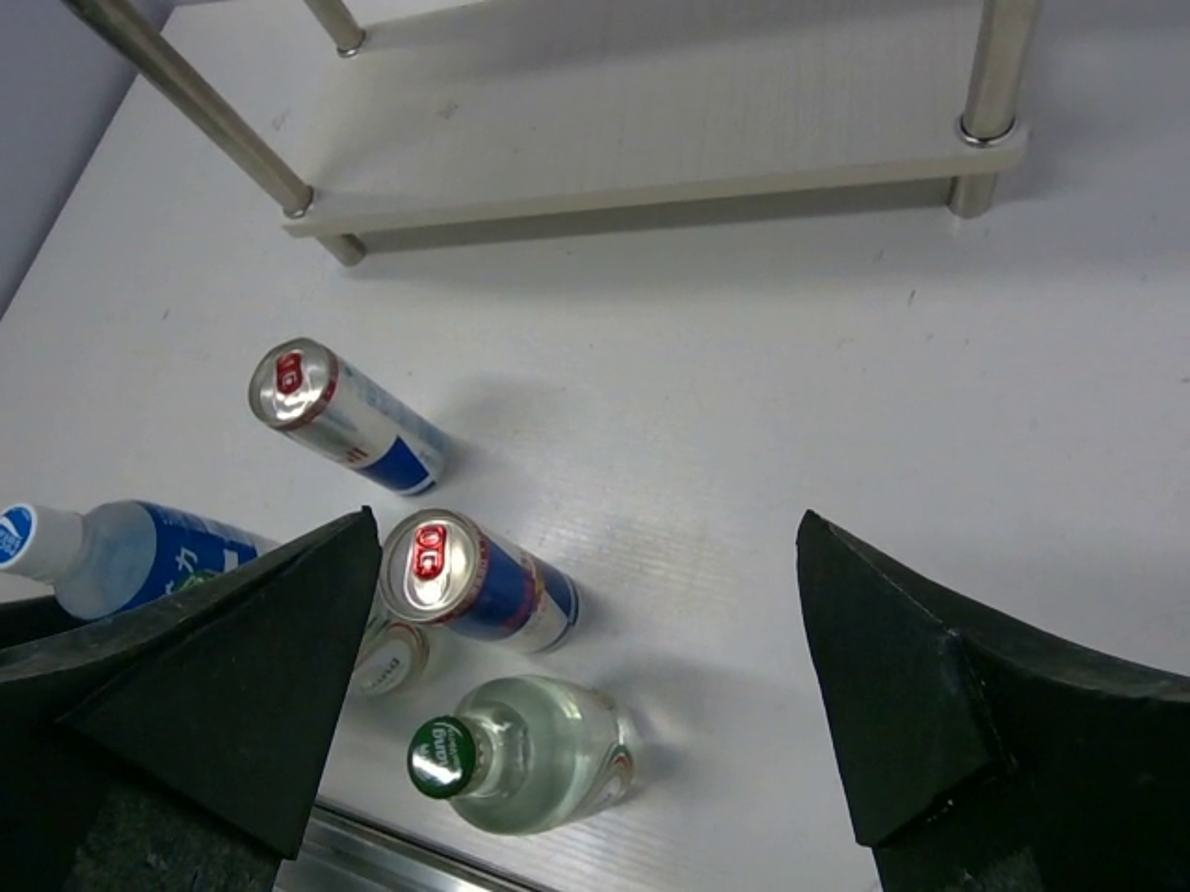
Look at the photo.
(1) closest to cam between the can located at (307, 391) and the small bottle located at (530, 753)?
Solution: the small bottle
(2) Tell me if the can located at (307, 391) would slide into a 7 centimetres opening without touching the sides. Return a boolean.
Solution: true
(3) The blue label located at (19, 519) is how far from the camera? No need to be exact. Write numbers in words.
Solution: thirty-one centimetres
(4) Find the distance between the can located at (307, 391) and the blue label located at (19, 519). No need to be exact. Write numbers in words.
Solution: thirteen centimetres
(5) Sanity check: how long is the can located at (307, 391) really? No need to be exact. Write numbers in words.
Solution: thirteen centimetres
